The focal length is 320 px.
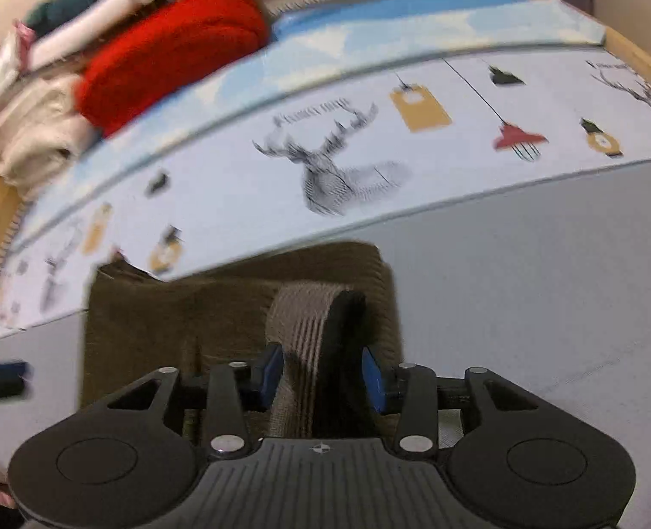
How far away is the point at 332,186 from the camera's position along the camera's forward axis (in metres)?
0.359

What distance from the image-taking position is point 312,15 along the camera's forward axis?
72.7 centimetres

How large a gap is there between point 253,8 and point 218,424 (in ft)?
3.086

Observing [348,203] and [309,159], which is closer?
[348,203]

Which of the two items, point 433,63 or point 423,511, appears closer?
point 423,511

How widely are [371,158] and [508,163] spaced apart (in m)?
0.161

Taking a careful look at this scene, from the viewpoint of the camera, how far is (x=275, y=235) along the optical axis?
349 millimetres

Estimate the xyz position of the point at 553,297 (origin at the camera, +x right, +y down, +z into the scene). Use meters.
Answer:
(0.192, 0.025, 0.220)

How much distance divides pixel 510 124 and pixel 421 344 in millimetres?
299

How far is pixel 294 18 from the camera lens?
733 mm

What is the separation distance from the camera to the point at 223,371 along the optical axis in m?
0.089

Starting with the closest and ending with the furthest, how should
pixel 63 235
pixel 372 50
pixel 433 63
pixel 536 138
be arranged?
pixel 536 138, pixel 433 63, pixel 372 50, pixel 63 235

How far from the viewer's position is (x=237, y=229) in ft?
1.233

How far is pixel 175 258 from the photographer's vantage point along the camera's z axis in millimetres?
389

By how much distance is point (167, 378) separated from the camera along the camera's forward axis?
0.081 meters

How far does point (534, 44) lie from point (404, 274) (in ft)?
1.854

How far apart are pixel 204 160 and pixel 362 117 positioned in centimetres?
26.4

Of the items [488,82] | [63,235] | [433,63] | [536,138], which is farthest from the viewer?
[63,235]

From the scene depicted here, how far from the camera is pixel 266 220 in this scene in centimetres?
36.6

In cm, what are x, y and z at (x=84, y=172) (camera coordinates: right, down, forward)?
(-70.9, -27.9, 72.2)

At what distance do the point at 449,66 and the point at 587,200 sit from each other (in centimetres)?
32.1

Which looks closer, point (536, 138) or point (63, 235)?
point (536, 138)

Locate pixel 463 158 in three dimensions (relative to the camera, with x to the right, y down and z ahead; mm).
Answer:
(154, -119, 321)
